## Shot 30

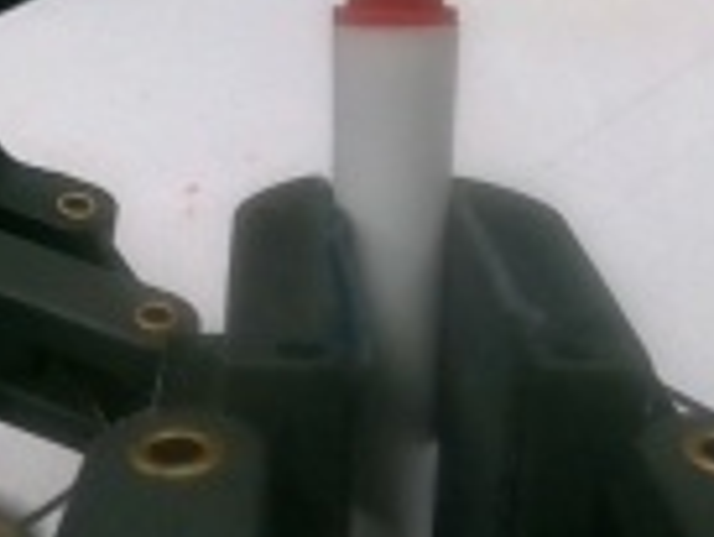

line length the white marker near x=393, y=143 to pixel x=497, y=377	22 mm
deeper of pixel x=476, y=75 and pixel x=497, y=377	pixel x=476, y=75
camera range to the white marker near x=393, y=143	92 mm
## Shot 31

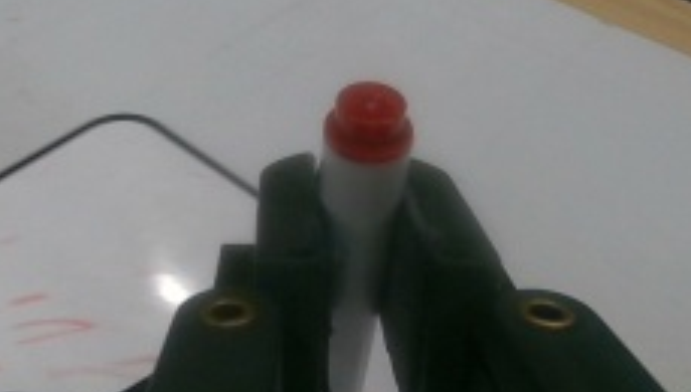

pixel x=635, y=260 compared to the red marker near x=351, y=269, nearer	the red marker near x=351, y=269
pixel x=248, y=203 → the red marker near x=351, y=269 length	136 mm
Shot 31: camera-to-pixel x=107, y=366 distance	176 mm
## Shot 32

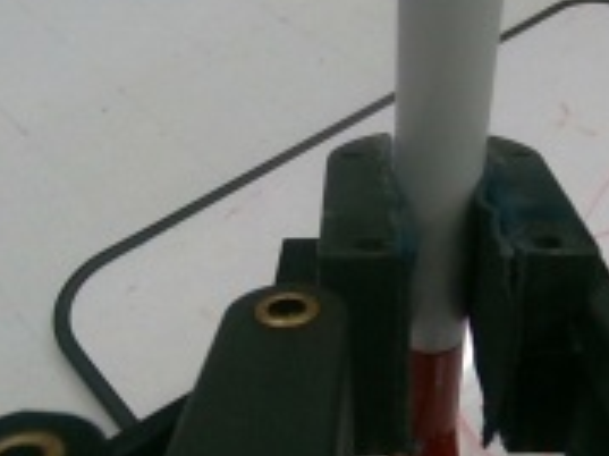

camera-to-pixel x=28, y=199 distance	196 mm
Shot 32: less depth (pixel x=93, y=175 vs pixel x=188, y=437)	pixel x=188, y=437
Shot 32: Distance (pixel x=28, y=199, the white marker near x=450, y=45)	150 mm
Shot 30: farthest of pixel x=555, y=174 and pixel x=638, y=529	pixel x=555, y=174
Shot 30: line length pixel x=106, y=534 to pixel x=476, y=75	355 mm
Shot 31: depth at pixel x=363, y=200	88 mm
